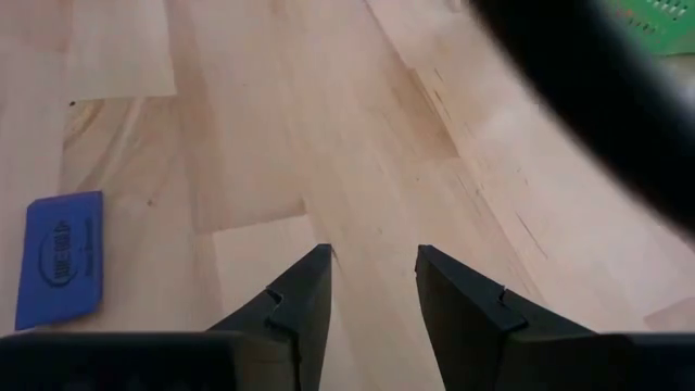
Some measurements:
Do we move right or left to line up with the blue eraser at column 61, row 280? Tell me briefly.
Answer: To reach the blue eraser at column 61, row 280, the hand has to go left.
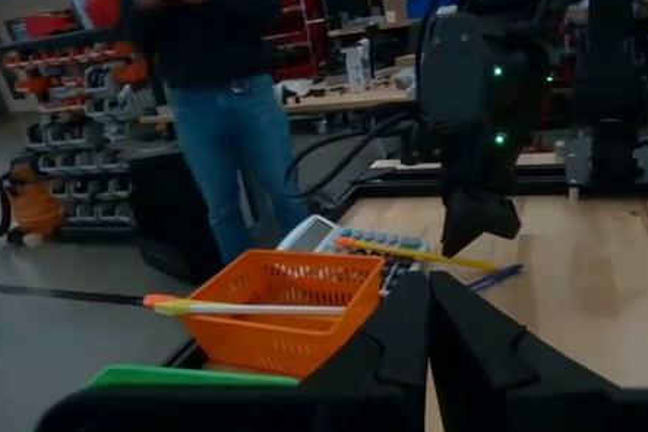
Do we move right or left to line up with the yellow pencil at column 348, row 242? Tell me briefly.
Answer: To reach the yellow pencil at column 348, row 242, the hand has to go left.
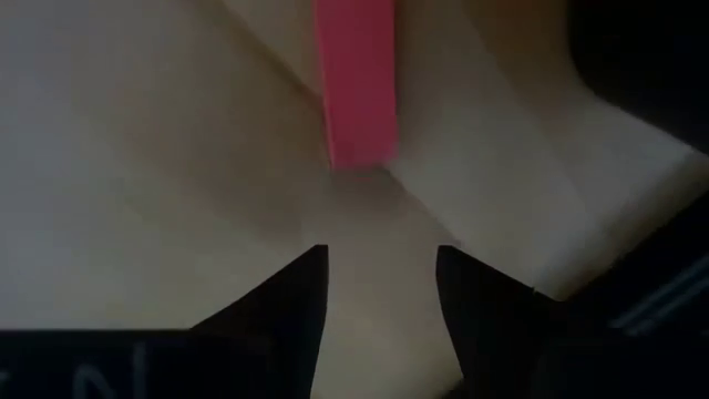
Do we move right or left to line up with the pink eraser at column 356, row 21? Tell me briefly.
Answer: To reach the pink eraser at column 356, row 21, the hand has to go left.
